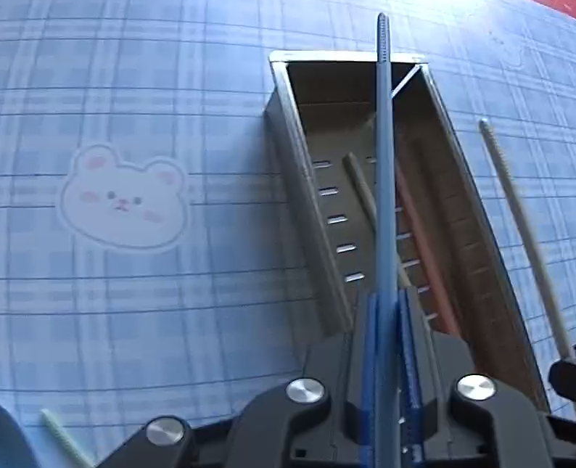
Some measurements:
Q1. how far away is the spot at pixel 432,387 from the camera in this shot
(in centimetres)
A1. 8.0 cm.

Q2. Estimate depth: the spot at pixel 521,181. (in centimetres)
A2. 29.0 cm.

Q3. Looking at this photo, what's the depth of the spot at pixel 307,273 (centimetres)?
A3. 22.5 cm.

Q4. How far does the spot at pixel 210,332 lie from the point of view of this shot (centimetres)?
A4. 20.3 cm.

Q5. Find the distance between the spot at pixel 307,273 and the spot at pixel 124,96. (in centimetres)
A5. 13.6 cm.

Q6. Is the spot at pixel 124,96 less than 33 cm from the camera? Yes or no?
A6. Yes.

